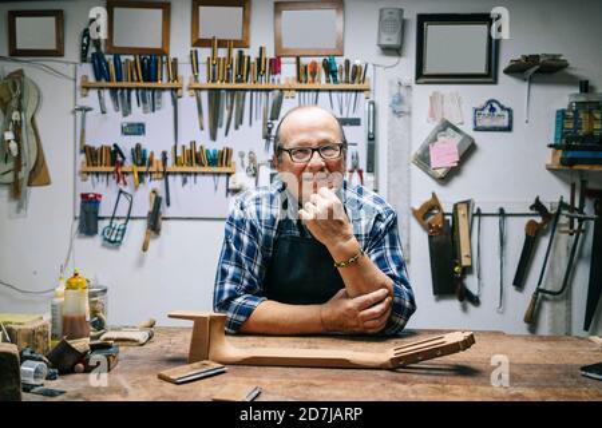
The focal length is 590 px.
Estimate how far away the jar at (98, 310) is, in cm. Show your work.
Opposite edges: (97, 284), (97, 331)
Real size across the view ≈ 15.4 cm
Apparent size = 331 − 284 = 47 px
Distance from the camera = focal length × real size / apparent size = 590 × 15.4 / 47 = 193.3 cm
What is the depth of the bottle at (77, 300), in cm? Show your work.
Opposite edges: (76, 270), (75, 339)
Real size across the view ≈ 20.5 cm
Apparent size = √((76 − 75)² + (339 − 270)²) = 69 px
Distance from the camera = focal length × real size / apparent size = 590 × 20.5 / 69 = 175.3 cm
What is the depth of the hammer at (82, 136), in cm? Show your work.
Opposite edges: (90, 106), (80, 152)
Real size across the view ≈ 31.7 cm
Apparent size = √((90 − 80)² + (152 − 106)²) = 47 px
Distance from the camera = focal length × real size / apparent size = 590 × 31.7 / 47 = 397.9 cm
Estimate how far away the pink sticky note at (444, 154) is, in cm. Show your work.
Opposite edges: (429, 155), (459, 155)
Real size across the view ≈ 19.9 cm
Apparent size = 459 − 429 = 30 px
Distance from the camera = focal length × real size / apparent size = 590 × 19.9 / 30 = 391.4 cm
